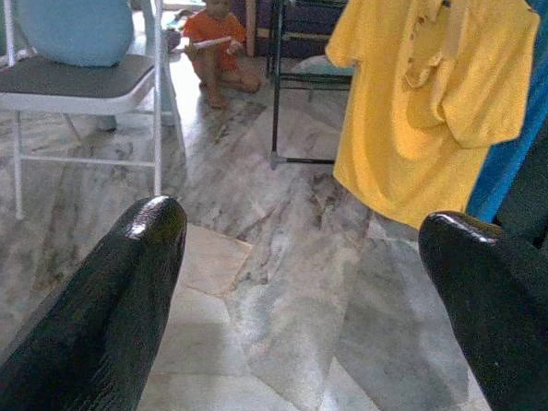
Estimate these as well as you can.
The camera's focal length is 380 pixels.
the spot at pixel (5, 272) vs the spot at pixel (520, 39) nearer camera = spot at pixel (520, 39)
d(the spot at pixel (520, 39), the spot at pixel (5, 272)) (m) = 1.31
the spot at pixel (165, 59) z distance from camera (m) = 1.15
viewer distance to the spot at pixel (422, 381) (m) = 0.84
measured depth of the spot at pixel (453, 46) (m) = 0.75
the spot at pixel (19, 271) distance from lens (m) = 1.00
estimated 3D distance, the spot at pixel (285, 168) to the spot at pixel (19, 271) (m) = 0.88
